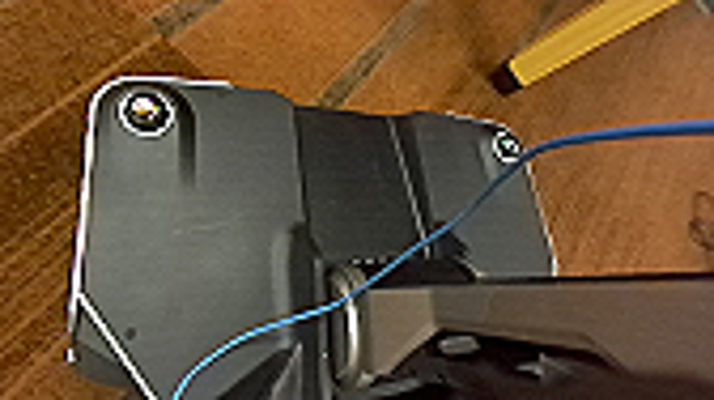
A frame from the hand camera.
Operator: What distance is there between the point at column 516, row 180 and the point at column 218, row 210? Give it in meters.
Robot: 0.486 m
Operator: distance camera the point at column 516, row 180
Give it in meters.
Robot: 0.659 m
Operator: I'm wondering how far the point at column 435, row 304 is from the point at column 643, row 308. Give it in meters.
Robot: 0.158 m
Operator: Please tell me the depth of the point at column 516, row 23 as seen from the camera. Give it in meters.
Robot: 1.226 m
